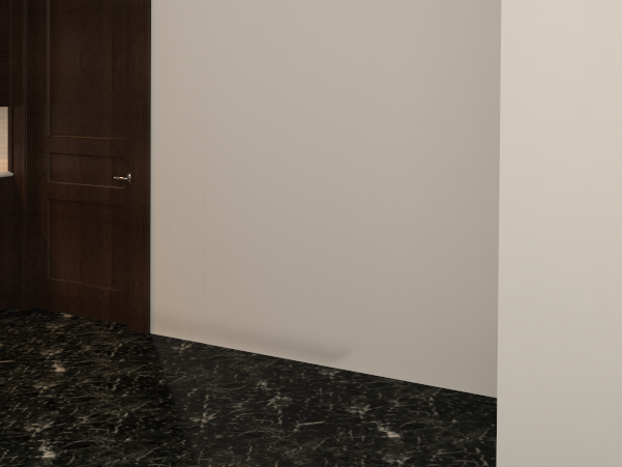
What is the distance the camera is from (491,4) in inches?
171

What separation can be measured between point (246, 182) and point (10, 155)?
1.80 meters

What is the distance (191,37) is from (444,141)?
1.61 meters

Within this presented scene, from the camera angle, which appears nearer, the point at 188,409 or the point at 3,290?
the point at 188,409

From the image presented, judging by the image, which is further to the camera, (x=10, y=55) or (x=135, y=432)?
(x=10, y=55)

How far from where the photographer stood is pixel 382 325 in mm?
4875

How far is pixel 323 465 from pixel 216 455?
437 millimetres

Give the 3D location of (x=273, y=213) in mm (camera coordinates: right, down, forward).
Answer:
(-206, -110, 5073)

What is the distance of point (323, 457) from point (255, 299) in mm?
1448

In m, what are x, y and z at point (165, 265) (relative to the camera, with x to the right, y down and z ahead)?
(-0.87, 0.19, 5.46)

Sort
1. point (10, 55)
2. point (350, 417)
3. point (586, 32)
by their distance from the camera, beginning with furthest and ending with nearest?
point (10, 55)
point (350, 417)
point (586, 32)

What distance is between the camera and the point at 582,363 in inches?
134

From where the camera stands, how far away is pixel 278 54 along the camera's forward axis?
193 inches

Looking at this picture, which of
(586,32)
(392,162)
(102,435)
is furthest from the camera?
(392,162)

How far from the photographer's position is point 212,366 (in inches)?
197

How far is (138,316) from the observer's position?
5.58 meters

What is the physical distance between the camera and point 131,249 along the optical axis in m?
5.55

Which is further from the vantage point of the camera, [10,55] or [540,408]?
[10,55]

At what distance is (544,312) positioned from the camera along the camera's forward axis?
3427mm

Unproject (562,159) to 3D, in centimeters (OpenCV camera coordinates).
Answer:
(89, -26, 331)

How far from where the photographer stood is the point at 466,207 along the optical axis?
4.57 meters

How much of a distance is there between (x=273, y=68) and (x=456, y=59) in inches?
40.6

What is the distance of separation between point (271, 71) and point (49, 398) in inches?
79.6
